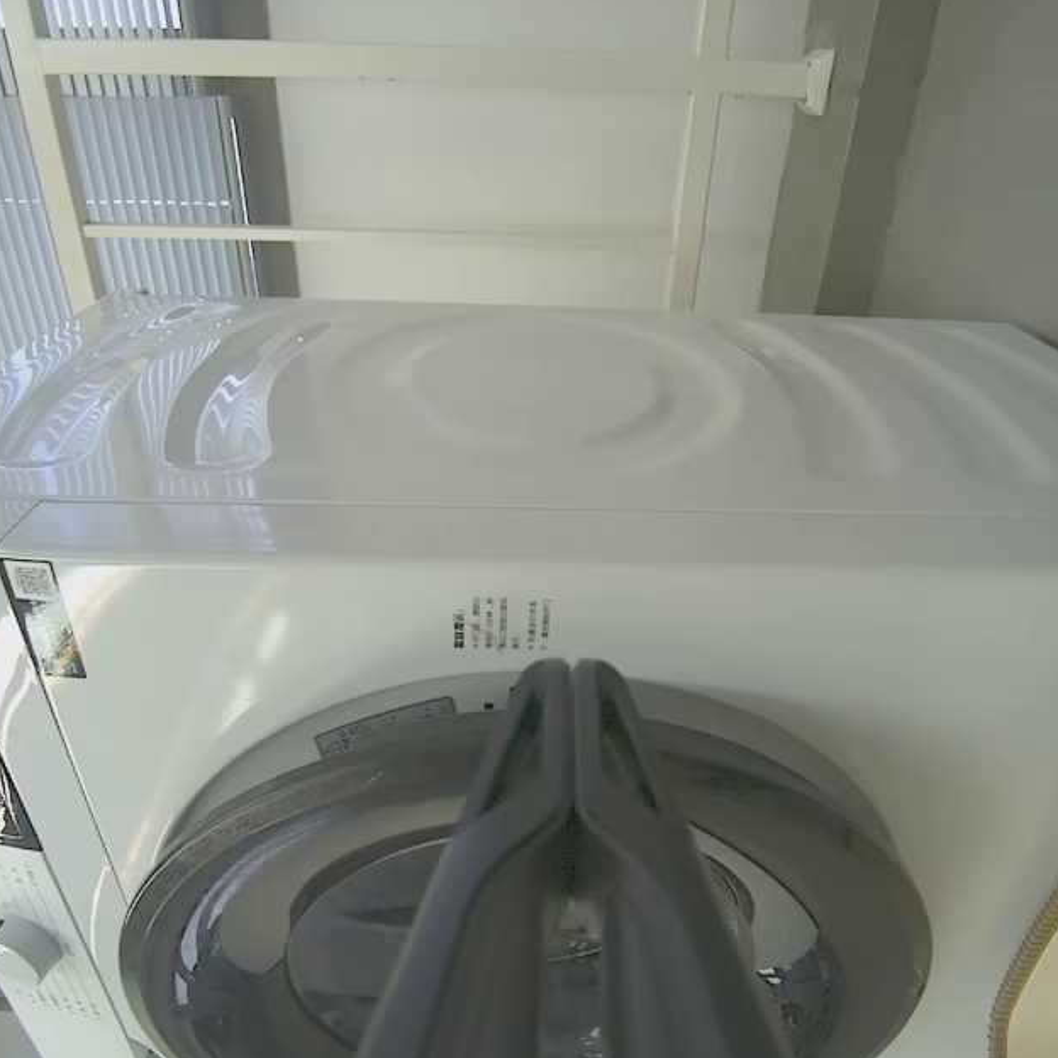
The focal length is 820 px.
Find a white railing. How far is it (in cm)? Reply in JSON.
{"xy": [702, 72], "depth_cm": 91.4}
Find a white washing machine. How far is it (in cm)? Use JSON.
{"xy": [182, 589], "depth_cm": 35.5}
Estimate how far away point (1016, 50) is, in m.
0.693
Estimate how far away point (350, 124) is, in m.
0.953
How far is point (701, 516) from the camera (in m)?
0.390
